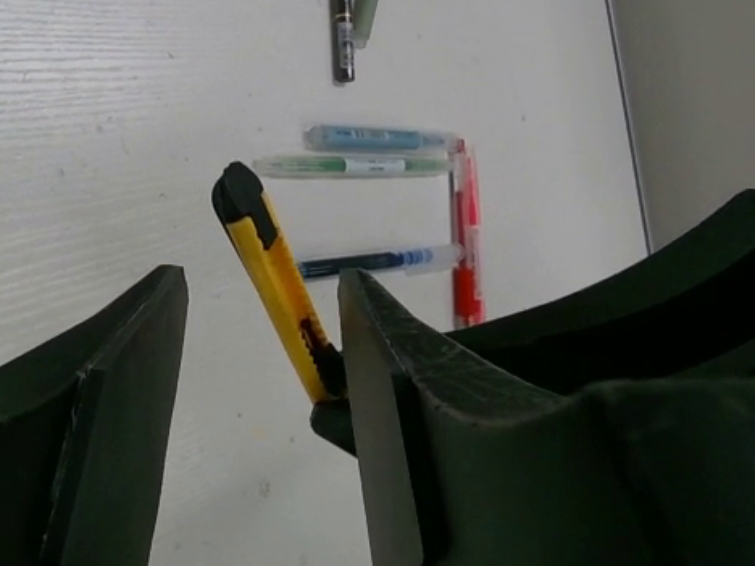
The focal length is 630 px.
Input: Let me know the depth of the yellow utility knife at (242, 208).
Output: About 14.9 cm.
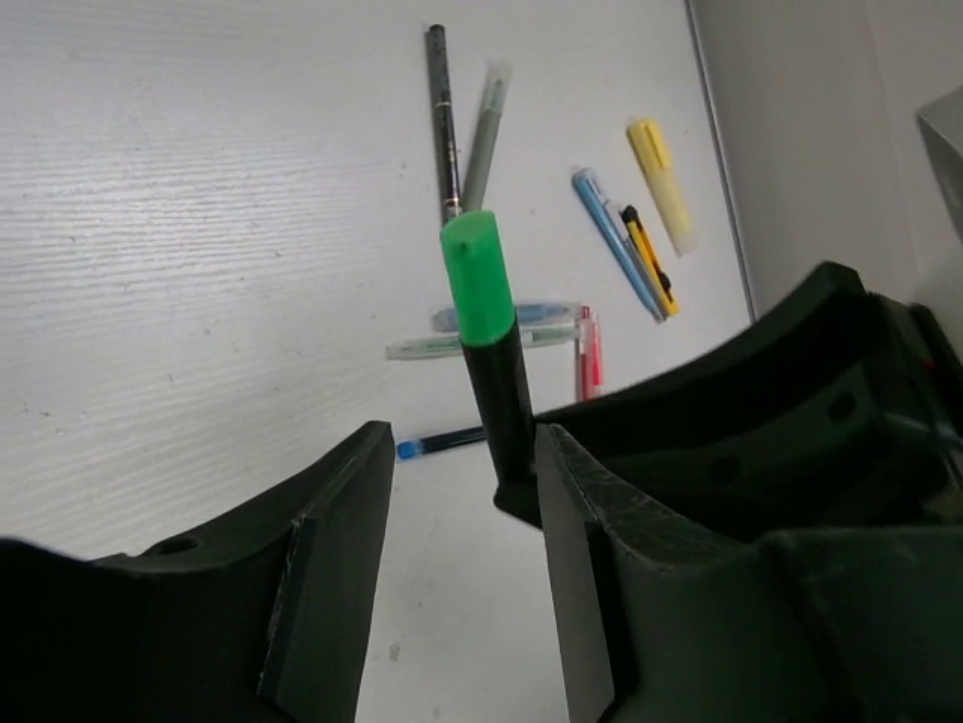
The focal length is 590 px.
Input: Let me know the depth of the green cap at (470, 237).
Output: About 15.7 cm.
